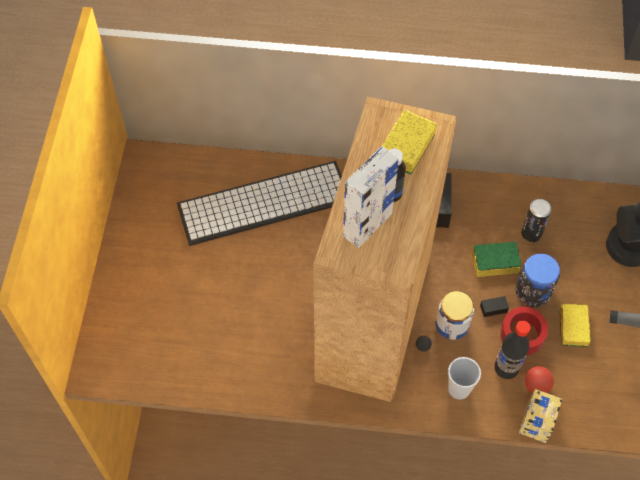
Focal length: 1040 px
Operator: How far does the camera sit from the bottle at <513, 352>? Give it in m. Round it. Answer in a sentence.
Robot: The camera is separated from the bottle at <513, 352> by 2.3 metres.
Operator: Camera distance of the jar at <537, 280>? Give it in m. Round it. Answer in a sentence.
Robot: The z-distance from the camera to the jar at <537, 280> is 2.5 metres.
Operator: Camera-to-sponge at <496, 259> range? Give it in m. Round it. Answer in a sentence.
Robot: The z-distance from the camera to the sponge at <496, 259> is 2.6 metres.
